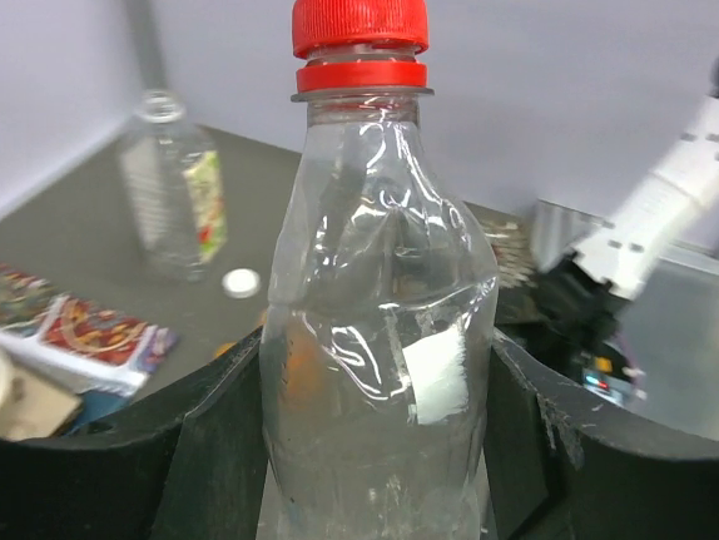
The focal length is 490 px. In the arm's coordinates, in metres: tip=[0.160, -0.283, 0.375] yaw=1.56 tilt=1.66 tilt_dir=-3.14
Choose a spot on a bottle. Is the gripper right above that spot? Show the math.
Bottle: at (376, 336)
Going straight down, the gripper lands at: (376, 336)
Gap right in the image ≈ -0.003 m
Gap up in the image ≈ -0.031 m
Image right, in the arm's axes = (cos(yaw), sin(yaw)) = (cos(1.56), sin(1.56)) = (0.011, 1.000)
Image up, in the arm's axes = (-sin(yaw), cos(yaw)) = (-1.000, 0.011)
Move = gap right × image right + gap up × image up = -0.003 × (0.011, 1.000) + (-0.031) × (-1.000, 0.011) = (0.031, -0.003) m
Target = tip + move = (0.160, -0.283) + (0.031, -0.003) = (0.191, -0.286) m
Distance to move = √(0.031² + (-0.003)²) = 0.031 m
Lined up (within 0.02 m)? 0.031 ≥ 0.02, so no
